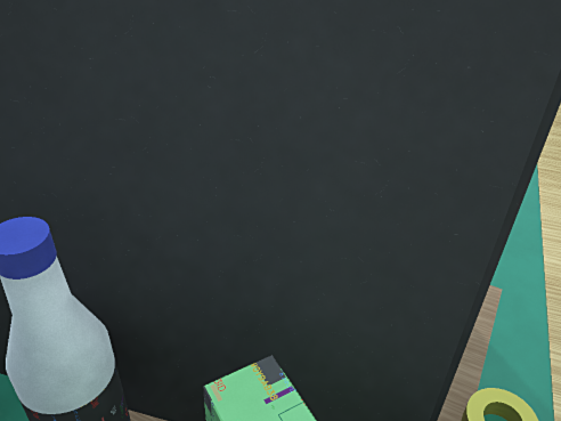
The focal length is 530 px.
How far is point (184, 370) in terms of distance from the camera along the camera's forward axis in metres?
0.391

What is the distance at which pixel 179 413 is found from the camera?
1.413 feet

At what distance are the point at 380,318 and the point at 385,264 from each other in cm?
4.3

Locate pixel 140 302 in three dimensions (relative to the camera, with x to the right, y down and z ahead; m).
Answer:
(-0.094, 0.062, 0.357)

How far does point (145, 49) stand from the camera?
24.3 cm

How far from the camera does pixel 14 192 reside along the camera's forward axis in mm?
326

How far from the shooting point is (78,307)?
314mm

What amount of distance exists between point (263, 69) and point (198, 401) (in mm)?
281

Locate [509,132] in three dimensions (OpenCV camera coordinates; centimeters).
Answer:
(9.5, -3.2, 21.8)

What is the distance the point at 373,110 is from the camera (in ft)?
0.750

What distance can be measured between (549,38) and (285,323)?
214mm

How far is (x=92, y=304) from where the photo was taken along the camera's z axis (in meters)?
0.373

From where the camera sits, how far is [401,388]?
33.5 cm

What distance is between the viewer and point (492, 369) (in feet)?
1.616

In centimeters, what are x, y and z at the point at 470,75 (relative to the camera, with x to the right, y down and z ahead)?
(7.6, -5.4, 20.8)
